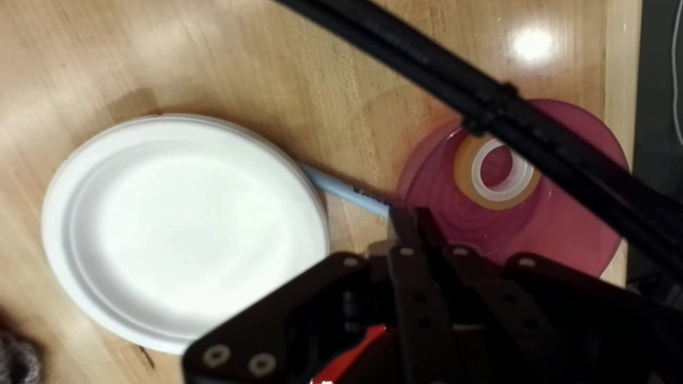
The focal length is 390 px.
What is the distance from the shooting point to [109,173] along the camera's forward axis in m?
0.21

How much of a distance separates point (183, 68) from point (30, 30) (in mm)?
76

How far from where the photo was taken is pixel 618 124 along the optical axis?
0.23m

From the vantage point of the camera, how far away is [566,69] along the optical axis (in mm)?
214

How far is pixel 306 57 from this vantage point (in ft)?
0.68

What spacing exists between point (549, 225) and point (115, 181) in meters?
0.25

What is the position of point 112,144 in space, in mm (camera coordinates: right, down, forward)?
(-114, -24, 194)

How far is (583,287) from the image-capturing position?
107mm

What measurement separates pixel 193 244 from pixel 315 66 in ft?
0.42

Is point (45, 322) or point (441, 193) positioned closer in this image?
point (441, 193)

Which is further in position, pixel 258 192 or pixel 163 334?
pixel 163 334

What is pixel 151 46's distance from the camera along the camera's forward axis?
0.660 ft

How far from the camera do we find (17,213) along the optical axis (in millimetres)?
234

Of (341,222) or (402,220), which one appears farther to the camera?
(341,222)

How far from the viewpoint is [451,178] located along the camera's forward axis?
227 millimetres

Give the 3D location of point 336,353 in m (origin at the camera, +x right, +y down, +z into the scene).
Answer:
(-0.002, 0.047, 0.113)

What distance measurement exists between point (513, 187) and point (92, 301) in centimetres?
25.3
